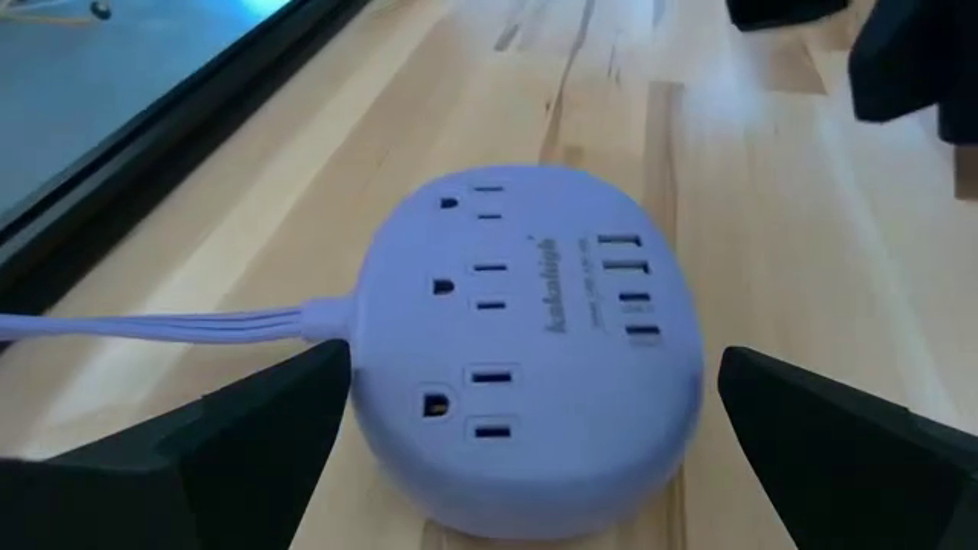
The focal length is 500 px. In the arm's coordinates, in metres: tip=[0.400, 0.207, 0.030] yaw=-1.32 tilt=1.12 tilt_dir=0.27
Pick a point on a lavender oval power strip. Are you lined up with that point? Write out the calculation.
Lavender oval power strip: at (527, 327)
Going straight down, the gripper lands at: (538, 366)
Error right in the image ≈ -0.003 m
Error up in the image ≈ 0.009 m
Image right, in the arm's axes = (cos(yaw), sin(yaw)) = (cos(-1.32), sin(-1.32)) = (0.248, -0.969)
Image up, in the arm's axes = (-sin(yaw), cos(yaw)) = (0.969, 0.248)
Move = error right × image right + error up × image up = -0.003 × (0.248, -0.969) + 0.009 × (0.969, 0.248) = (0.008, 0.005) m
New position = tip + move = (0.400, 0.207) + (0.008, 0.005) = (0.408, 0.212) m
Distance to move = √(0.008² + 0.005²) = 0.009 m
Lined up (within 0.02 m)? 0.009 < 0.02, so yes
